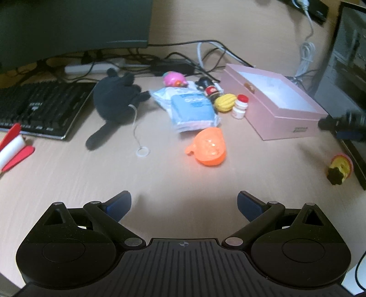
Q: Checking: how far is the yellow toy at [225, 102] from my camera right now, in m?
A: 0.303 m
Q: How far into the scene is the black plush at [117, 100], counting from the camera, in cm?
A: 22.3 cm
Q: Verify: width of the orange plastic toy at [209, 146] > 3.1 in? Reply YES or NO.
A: NO
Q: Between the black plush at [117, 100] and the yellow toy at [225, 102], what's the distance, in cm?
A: 19.2 cm
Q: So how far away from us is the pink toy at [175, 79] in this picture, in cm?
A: 33.7 cm
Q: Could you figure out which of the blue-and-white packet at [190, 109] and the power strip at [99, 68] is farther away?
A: the power strip
